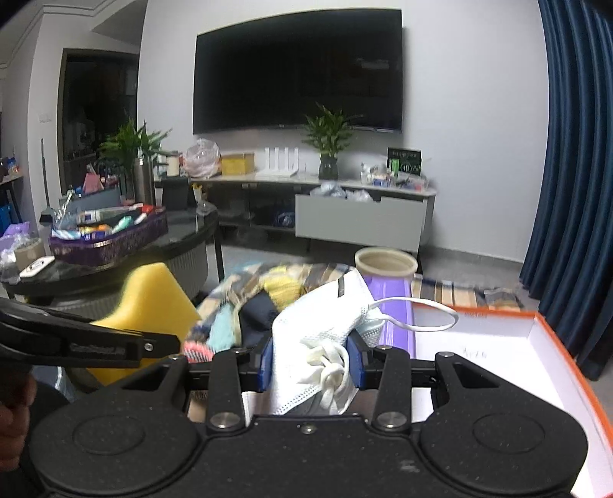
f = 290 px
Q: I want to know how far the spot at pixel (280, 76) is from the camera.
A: Somewhere near 147.4 cm.
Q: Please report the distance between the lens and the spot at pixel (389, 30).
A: The spot at pixel (389, 30) sits about 116.6 cm away.
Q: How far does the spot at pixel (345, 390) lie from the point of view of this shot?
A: It's 11.0 cm away.
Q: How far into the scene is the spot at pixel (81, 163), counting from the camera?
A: It's roughly 260.9 cm from the lens.
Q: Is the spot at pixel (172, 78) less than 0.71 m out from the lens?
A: No
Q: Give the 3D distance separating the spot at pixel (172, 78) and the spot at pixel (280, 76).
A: Just about 101.8 cm.
